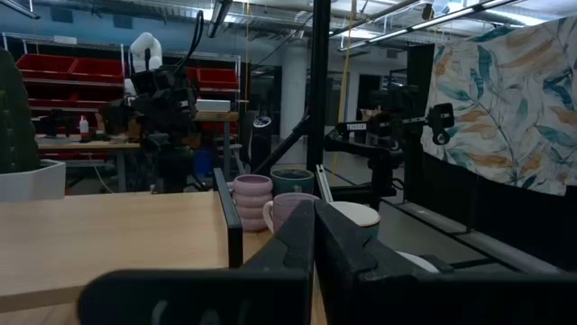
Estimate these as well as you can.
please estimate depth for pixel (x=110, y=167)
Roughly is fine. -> Maybe 3.3 metres.
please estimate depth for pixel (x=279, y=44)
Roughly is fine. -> Maybe 4.8 metres.
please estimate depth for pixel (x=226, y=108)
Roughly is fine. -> Maybe 2.7 metres.
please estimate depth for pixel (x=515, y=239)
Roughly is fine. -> Maybe 2.4 metres.
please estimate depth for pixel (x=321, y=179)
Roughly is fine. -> Maybe 0.8 metres.
